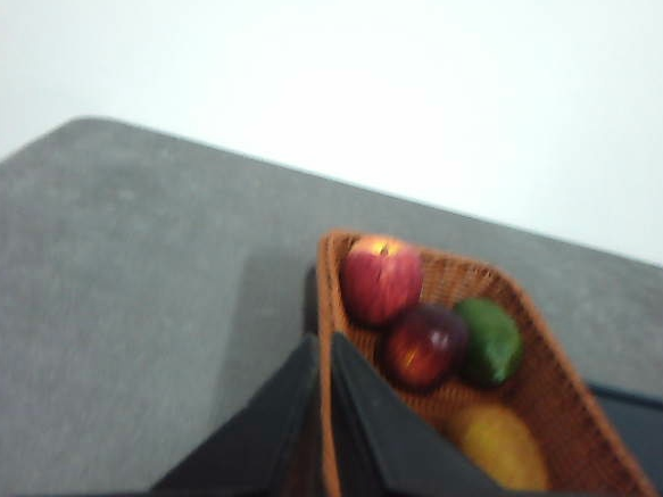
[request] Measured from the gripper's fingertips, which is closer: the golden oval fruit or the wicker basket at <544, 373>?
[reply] golden oval fruit
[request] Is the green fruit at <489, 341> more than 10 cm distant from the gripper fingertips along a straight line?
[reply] Yes.
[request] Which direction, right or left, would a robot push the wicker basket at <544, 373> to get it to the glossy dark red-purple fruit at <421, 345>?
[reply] left
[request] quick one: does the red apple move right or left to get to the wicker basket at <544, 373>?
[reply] right
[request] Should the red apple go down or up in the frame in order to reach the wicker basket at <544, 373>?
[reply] down
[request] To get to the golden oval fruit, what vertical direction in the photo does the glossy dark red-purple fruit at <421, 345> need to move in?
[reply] down
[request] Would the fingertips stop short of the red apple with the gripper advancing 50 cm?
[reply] No.
